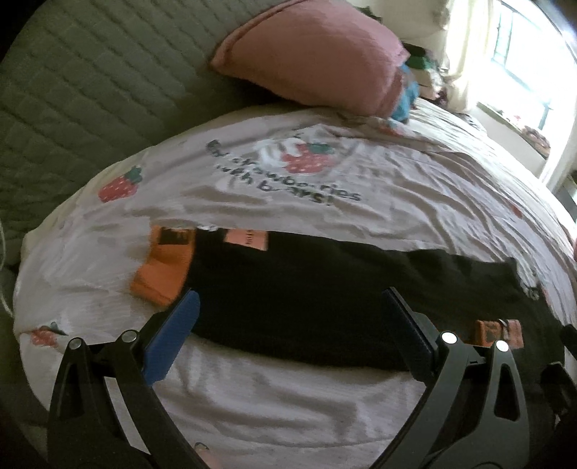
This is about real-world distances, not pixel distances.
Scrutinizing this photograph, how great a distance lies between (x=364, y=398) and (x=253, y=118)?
43.9 centimetres

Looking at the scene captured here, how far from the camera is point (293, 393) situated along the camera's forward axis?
13.1cm

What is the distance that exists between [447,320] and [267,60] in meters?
0.571

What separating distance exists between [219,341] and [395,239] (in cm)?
22.8

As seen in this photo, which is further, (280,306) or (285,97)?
(285,97)

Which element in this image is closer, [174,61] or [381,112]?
[174,61]

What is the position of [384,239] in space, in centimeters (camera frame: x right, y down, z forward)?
(11.9, 1.1, 25.5)

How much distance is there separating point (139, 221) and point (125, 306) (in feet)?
0.360

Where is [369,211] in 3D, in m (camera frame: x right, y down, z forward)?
(0.108, -0.024, 0.283)

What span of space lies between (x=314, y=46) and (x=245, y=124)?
0.870ft

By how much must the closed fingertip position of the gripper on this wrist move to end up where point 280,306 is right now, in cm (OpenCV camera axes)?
(-0.6, 3.0, 4.9)

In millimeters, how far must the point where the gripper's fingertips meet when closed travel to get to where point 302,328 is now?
60

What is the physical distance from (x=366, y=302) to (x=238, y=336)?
11.8 centimetres

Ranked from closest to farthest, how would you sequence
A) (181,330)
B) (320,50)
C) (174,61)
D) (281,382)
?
1. (181,330)
2. (281,382)
3. (174,61)
4. (320,50)

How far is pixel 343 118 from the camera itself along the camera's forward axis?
1.552ft

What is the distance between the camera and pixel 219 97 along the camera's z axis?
447mm

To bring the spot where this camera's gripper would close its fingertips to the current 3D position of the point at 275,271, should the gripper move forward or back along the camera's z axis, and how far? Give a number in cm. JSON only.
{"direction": "forward", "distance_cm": 7.2}

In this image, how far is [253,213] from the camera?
259mm

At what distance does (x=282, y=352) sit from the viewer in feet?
0.505

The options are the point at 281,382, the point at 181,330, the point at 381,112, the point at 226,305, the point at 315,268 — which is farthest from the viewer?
the point at 381,112

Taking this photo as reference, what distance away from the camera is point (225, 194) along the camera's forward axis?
27.0 cm

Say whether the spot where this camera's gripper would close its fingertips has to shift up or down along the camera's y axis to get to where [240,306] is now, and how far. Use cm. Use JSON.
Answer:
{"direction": "down", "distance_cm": 2.9}

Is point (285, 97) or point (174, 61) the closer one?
point (174, 61)

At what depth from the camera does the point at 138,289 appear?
0.531 feet

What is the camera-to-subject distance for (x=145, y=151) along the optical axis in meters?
0.340

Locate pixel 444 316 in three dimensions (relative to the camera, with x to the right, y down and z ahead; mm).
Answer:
(165, 92, 179)

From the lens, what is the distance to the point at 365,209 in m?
0.284
